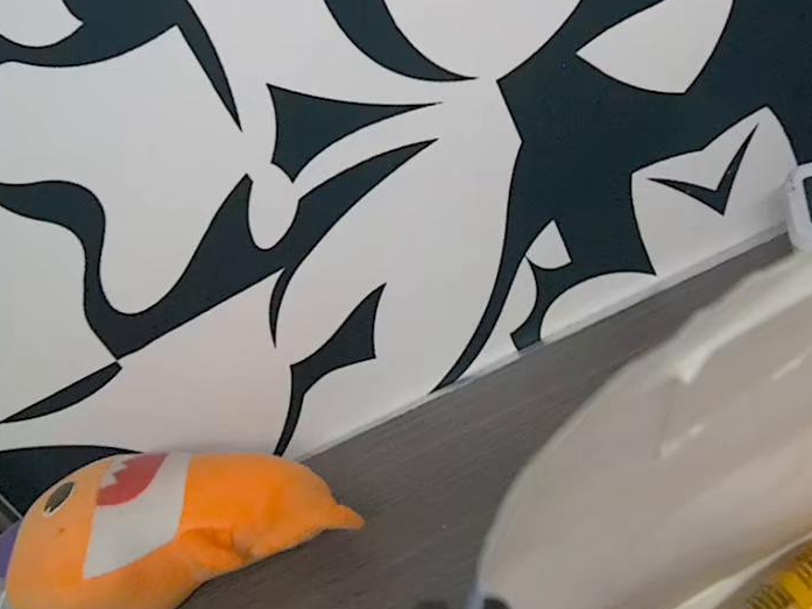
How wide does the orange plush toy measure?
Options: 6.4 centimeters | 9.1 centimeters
9.1 centimeters
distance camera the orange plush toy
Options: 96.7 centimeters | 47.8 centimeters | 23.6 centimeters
47.8 centimeters
